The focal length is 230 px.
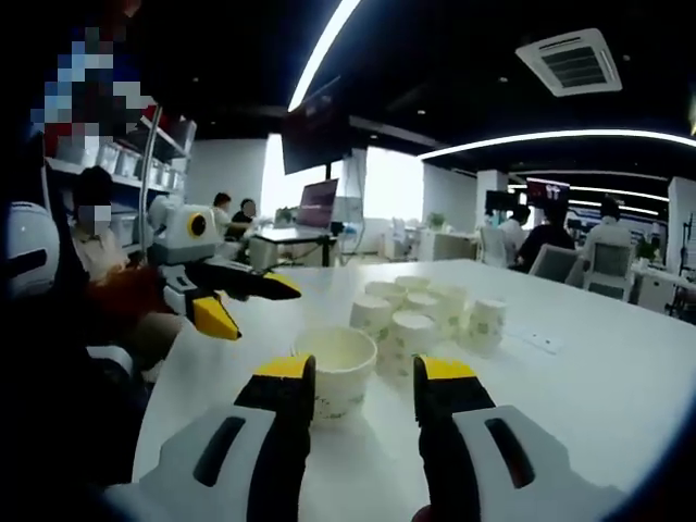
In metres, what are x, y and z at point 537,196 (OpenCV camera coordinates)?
(2.206, -0.714, 2.215)

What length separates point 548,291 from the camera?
2.001 ft

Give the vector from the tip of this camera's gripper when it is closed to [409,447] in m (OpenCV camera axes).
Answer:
(0.033, 0.127, 0.027)

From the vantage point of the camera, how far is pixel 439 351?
1.076 ft

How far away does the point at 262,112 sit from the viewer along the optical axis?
3.19 meters

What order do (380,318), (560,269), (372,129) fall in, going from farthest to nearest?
(372,129) → (560,269) → (380,318)

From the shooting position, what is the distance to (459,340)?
0.35 meters

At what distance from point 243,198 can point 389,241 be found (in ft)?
10.82

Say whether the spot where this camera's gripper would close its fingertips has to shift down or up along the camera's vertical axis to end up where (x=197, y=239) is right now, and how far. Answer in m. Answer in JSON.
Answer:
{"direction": "up", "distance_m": 0.071}

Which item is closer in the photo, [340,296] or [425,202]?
[340,296]

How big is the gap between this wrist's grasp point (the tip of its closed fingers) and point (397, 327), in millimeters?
125

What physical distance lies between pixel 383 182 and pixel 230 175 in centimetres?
352.1

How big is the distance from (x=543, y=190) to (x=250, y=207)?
14.450ft

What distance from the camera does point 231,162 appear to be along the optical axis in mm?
3956

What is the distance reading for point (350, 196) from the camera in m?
5.11

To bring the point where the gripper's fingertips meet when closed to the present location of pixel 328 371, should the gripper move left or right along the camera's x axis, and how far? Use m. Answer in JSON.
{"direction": "left", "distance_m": 0.036}

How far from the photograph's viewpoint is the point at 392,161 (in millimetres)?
5418

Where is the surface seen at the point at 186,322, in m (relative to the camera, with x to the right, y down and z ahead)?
(-0.334, 0.132, 0.329)

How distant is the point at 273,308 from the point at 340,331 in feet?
1.00

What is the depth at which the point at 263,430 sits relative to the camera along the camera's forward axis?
4.5 centimetres

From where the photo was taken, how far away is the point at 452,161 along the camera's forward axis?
578.5 cm

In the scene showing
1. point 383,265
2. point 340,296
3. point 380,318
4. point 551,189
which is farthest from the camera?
point 551,189

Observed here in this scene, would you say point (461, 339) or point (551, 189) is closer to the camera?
point (461, 339)

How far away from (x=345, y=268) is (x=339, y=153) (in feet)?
1.47

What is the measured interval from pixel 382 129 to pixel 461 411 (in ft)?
16.67

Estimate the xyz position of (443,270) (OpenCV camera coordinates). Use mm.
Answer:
(341, 72, 928)

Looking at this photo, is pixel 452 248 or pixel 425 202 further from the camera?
pixel 425 202
